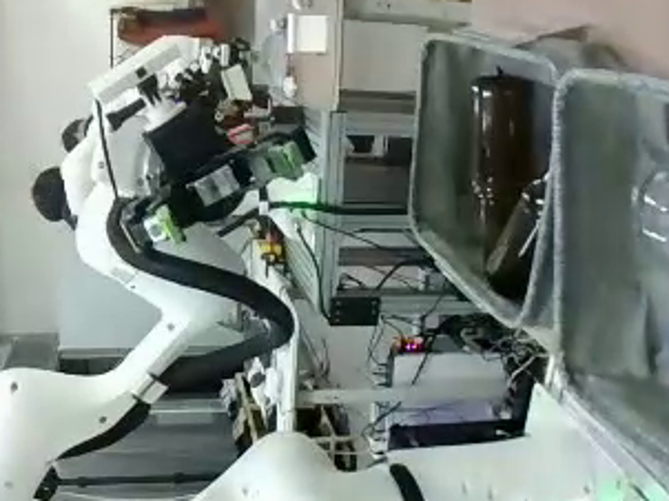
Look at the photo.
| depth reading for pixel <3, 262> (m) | 5.457 |
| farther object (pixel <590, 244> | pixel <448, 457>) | pixel <448, 457> |
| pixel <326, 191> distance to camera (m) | 2.217 |
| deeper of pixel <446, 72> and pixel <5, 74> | pixel <5, 74> |
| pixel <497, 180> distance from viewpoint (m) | 0.769 |
